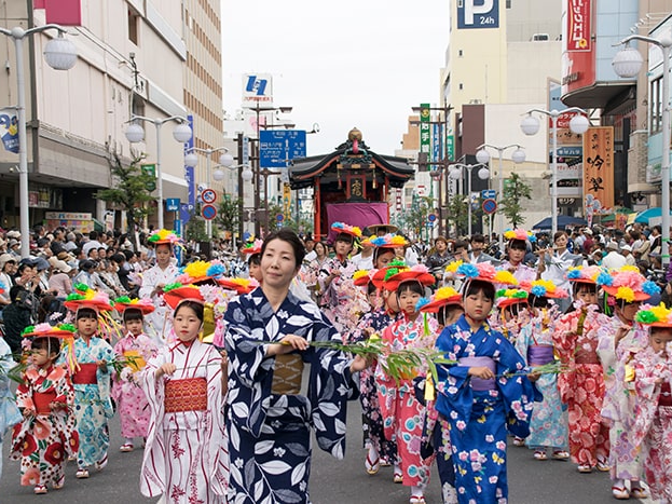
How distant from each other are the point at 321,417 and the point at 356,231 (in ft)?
24.6

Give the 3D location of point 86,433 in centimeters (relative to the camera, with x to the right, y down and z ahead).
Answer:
(-209, 152, 805)

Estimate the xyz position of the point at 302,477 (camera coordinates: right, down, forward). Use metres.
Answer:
(-0.17, 1.14, 4.83)

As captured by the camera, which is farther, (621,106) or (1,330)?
(621,106)

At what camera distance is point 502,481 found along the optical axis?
5926 millimetres

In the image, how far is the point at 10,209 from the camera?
32045mm

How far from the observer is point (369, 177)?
878 inches

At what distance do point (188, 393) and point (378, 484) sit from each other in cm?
231

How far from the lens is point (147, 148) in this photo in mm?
47587

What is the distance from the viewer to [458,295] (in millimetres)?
6944

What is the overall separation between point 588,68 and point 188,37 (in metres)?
29.1

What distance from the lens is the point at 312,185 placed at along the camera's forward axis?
2367 centimetres

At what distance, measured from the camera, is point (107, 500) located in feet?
24.0

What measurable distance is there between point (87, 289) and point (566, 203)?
5170 centimetres

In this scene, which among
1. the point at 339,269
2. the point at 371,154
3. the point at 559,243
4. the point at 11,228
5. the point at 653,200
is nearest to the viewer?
the point at 339,269

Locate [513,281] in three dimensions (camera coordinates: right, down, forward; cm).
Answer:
(147, 24, 788)

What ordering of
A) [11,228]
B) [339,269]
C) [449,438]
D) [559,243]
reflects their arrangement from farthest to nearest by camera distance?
1. [11,228]
2. [559,243]
3. [339,269]
4. [449,438]

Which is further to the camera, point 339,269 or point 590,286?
point 339,269

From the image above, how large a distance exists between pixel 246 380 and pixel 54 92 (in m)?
28.2

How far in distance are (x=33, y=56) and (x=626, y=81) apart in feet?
92.7

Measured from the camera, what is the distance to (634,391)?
6862 mm

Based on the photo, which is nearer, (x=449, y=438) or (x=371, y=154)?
(x=449, y=438)

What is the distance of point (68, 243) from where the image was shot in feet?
72.8
